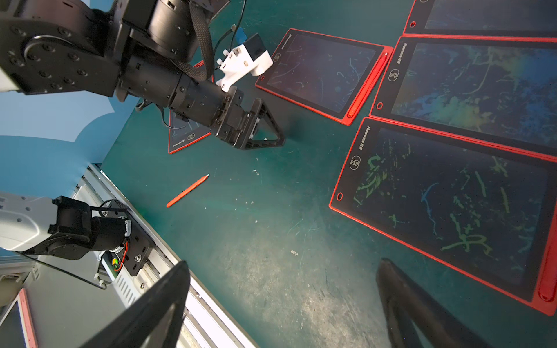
**What's the left-right separation from the fingertips to the writing tablet seen at x=461, y=198? Use meters. Digits only. Count right as positive.**
+0.215

**Estimate the left/right move needed to align the gripper with the thin red-orange stylus seen at x=200, y=181. Use meters. Digits only. Positive means right.**
-0.170

**After a 0.2 meters push forward along its pointing axis, is the end effector still shy of the thin red-orange stylus seen at x=200, y=181?**
yep

**So how far away from us is the writing tablet seen at x=461, y=198 in this picture? Use meters. Digits only.**
0.236

